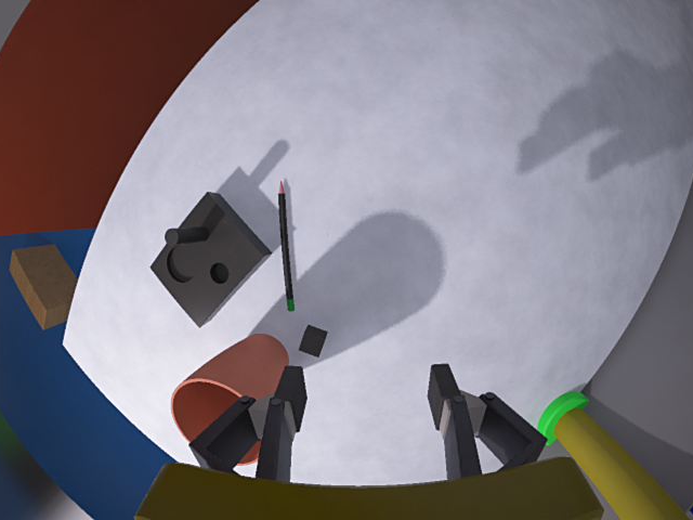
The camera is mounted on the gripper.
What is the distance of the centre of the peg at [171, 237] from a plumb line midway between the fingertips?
178 mm.
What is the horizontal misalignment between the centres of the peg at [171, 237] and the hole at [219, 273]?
43 mm.
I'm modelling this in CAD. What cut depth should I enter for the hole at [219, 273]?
14 mm.
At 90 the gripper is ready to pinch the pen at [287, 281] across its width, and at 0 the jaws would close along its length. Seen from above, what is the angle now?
87°.
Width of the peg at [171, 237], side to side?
15 mm.
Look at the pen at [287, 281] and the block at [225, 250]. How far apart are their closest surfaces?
11 mm.
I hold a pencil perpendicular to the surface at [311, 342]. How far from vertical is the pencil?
0°.
